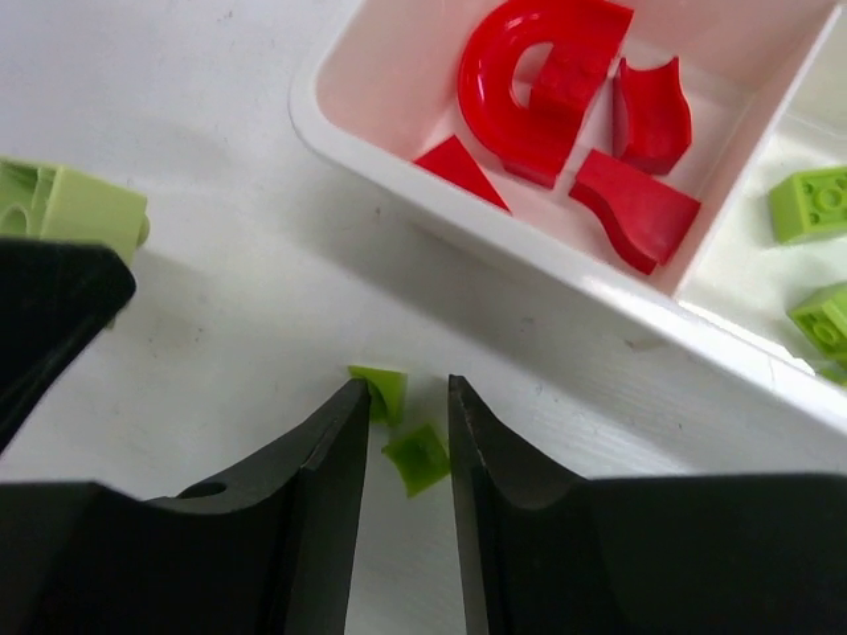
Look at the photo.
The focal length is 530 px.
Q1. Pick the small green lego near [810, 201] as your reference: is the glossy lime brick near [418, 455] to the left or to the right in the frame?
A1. Left.

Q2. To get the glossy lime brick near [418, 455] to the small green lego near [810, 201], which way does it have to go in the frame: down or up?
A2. Up.

